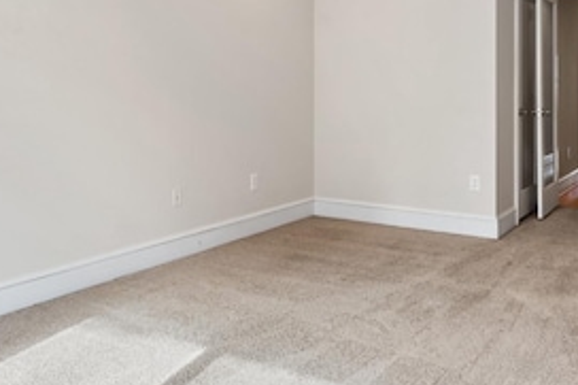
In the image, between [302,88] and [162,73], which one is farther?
[302,88]

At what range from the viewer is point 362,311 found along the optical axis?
322cm

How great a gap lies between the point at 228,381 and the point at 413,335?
0.90 meters

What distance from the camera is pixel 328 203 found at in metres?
5.41

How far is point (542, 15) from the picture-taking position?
16.4 feet

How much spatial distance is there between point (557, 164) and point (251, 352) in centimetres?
453

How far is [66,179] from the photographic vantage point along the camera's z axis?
3.50 meters

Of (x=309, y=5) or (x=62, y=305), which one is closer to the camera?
(x=62, y=305)

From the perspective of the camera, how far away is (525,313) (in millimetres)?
3122

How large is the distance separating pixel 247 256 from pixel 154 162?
0.90 m

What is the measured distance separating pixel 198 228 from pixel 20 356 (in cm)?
169

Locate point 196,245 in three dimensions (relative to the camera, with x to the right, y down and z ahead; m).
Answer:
(-0.62, 0.33, 4.36)

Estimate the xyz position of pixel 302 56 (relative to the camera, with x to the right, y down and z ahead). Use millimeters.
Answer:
(128, -1196, 5121)

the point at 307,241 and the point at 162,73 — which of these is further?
the point at 307,241

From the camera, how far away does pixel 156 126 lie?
395 centimetres

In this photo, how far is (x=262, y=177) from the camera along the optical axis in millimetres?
4885

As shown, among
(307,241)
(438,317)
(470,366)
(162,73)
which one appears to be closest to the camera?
(470,366)

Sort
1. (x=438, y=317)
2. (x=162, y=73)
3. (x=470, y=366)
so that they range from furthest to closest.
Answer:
(x=162, y=73)
(x=438, y=317)
(x=470, y=366)

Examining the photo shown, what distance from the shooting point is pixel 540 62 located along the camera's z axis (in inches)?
197

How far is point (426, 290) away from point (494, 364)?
3.05 ft

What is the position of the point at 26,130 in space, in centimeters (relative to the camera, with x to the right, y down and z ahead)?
(-136, -35, 327)

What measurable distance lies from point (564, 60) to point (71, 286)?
5402 millimetres

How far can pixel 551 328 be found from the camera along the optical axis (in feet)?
9.60
